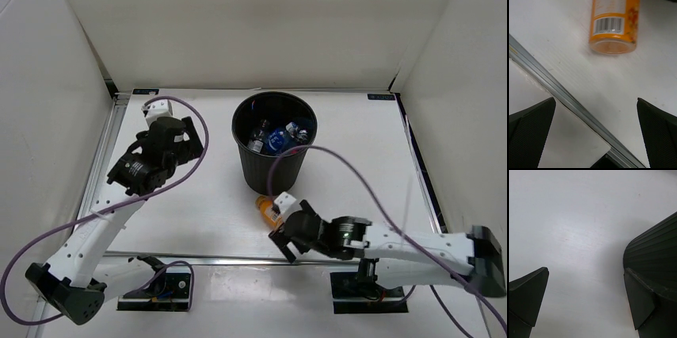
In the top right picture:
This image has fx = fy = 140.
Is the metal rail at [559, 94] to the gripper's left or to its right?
Left, judging by the image.

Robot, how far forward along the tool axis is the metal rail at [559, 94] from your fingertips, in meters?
The metal rail at [559, 94]: 0.053m.

